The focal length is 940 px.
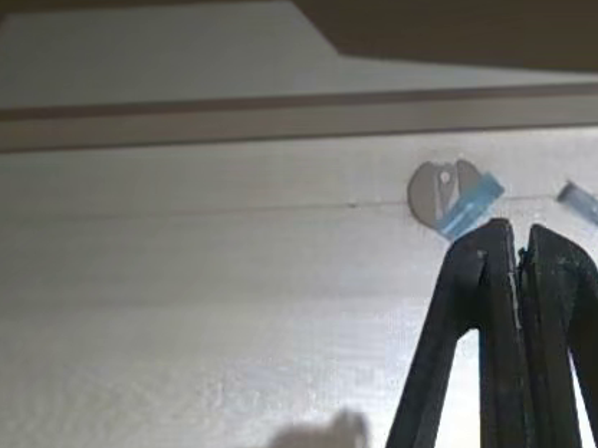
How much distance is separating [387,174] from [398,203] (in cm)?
2.4

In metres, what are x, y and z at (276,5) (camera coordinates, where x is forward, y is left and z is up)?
(0.671, 0.012, 0.151)

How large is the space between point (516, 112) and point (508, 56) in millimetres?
47

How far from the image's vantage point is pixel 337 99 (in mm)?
653

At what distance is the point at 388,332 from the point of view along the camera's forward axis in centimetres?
66.8

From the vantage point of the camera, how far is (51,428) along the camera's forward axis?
0.685 meters

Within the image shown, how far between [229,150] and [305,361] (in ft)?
0.563

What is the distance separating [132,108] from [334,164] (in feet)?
0.485

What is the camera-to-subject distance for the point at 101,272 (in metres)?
0.714

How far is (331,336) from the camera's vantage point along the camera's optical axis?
2.209ft

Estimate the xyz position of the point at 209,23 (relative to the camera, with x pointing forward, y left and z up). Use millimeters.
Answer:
(675, 59, 137)

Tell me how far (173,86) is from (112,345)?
190mm

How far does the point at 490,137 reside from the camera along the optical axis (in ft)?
2.289

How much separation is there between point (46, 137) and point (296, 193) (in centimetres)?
18.4

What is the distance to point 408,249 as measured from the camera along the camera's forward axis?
2.243 ft

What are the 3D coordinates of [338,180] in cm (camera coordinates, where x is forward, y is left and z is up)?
(70.7, -3.2, 3.2)

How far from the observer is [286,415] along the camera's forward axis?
0.661 metres

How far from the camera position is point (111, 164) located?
738 mm
